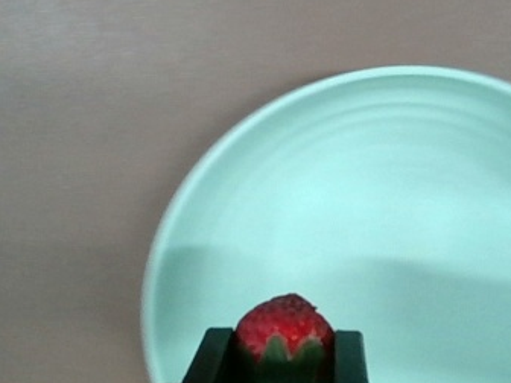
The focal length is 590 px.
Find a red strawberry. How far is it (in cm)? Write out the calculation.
Pixel: (285, 336)
Edge pixels: (233, 361), (333, 361)
Span in pixels = 333 - 233 = 100 px
Actual span ~ 2.5 cm
Depth = focal length * actual span / span in pixels = 590 * 2.5 / 100 = 14.8 cm
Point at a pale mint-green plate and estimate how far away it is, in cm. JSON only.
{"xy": [467, 233], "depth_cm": 23.8}
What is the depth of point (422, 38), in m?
0.233
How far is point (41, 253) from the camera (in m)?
0.250
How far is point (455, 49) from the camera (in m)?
0.233
